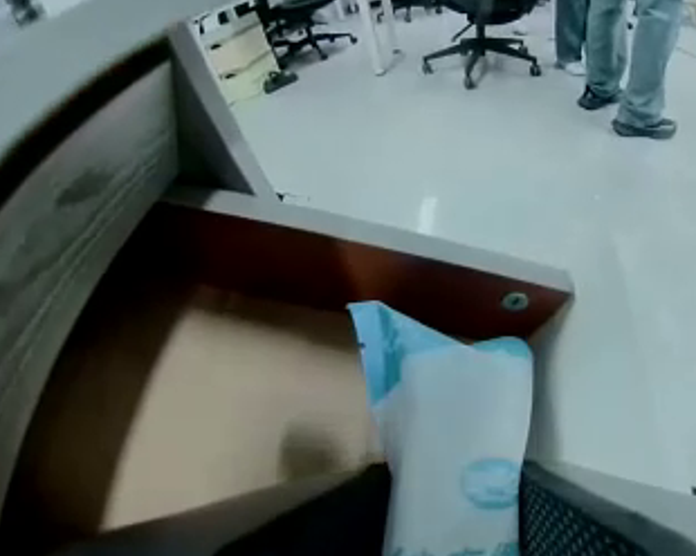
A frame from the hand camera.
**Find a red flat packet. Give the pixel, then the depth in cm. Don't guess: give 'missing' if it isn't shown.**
missing

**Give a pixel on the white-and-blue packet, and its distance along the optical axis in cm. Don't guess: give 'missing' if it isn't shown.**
(x=452, y=476), 9cm

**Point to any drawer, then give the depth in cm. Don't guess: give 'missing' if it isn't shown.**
(x=387, y=267), 14cm

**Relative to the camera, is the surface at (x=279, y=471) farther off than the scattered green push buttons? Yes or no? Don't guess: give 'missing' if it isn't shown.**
missing

